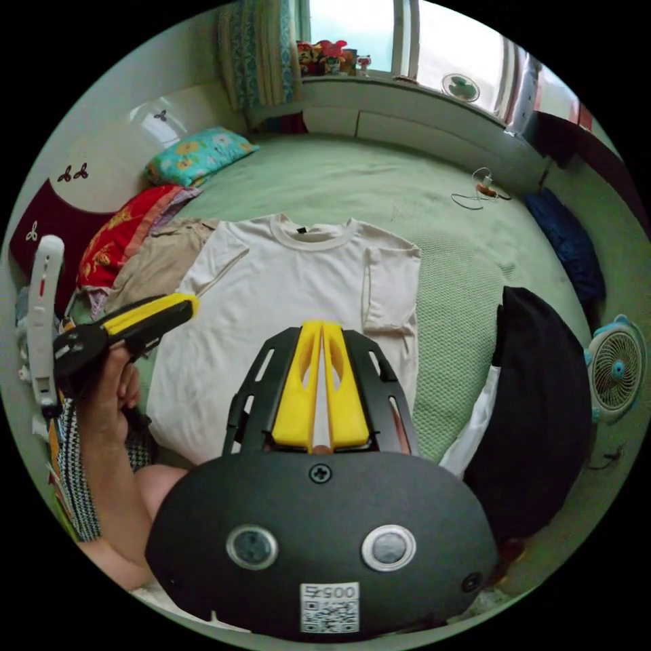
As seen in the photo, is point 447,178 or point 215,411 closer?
point 215,411

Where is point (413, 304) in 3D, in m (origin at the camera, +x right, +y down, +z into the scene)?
(0.182, -0.052, 0.372)

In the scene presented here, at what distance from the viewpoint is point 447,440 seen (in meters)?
0.265

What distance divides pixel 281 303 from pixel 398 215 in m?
0.457

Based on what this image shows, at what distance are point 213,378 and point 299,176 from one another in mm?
799

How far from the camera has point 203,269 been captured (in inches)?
16.32

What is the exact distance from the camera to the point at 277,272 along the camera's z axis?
1.366ft

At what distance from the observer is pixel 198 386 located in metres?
0.321

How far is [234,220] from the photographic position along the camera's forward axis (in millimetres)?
511

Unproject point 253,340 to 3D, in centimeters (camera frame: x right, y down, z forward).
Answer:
(-14.5, 2.2, 35.7)

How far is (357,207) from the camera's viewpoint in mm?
524

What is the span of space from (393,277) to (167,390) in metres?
0.574

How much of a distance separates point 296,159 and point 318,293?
90.4 centimetres

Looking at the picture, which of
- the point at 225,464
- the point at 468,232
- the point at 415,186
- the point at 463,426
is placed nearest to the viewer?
the point at 225,464

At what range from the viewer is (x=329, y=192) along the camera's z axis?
0.566 meters

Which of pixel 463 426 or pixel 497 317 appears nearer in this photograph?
pixel 463 426

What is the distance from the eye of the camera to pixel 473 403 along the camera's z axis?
11.15 inches

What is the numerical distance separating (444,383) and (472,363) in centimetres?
8.3

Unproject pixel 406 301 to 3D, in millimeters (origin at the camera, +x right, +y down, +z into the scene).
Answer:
(167, -58, 377)

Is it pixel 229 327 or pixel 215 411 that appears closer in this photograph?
pixel 215 411

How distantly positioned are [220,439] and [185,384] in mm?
141

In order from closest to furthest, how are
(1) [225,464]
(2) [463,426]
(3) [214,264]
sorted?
(1) [225,464]
(2) [463,426]
(3) [214,264]

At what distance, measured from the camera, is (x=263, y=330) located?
1.192 feet
